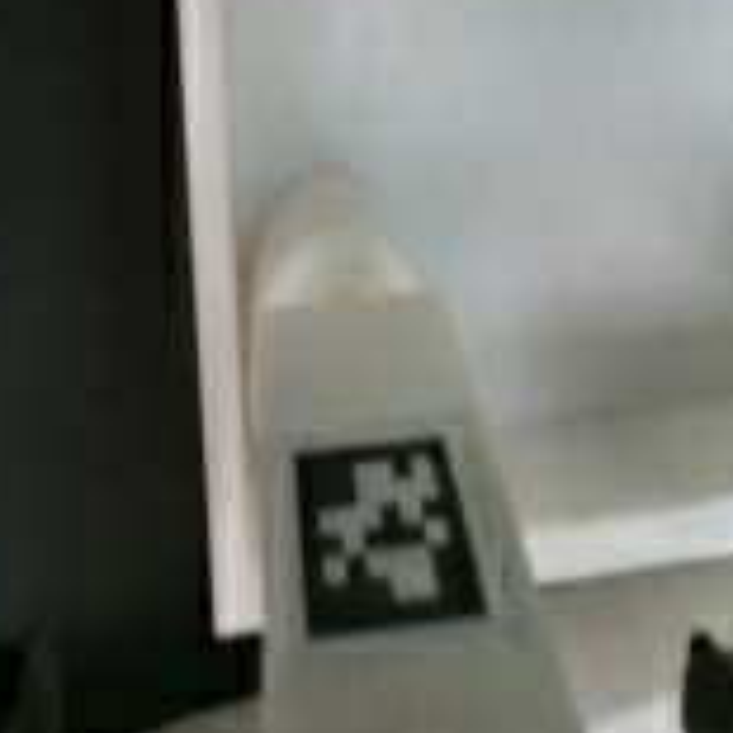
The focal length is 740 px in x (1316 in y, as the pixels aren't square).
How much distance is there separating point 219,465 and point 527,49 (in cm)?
7.8

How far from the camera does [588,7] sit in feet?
0.51

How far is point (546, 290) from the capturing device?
165 millimetres

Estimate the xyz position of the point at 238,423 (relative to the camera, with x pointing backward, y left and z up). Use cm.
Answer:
(-13.4, 2.3, -0.6)

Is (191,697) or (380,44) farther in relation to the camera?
(191,697)

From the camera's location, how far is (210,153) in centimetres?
13.2

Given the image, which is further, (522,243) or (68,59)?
(522,243)

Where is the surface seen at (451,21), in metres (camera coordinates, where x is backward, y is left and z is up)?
(-0.151, -0.017, 0.039)

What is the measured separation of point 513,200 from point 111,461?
3.60 inches

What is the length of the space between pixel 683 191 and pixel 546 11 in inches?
1.55

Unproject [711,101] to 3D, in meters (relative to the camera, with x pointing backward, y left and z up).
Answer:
(-0.163, -0.073, 0.032)

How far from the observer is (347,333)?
113mm

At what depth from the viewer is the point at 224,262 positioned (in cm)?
13.4

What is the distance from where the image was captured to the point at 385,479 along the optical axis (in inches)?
3.69

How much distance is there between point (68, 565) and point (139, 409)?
26 millimetres

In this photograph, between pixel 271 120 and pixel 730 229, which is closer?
pixel 271 120

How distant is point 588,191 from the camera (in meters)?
0.16

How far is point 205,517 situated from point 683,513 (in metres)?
0.10

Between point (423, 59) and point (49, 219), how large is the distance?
0.08 m

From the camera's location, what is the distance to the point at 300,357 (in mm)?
109

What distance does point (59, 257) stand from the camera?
14.8 centimetres
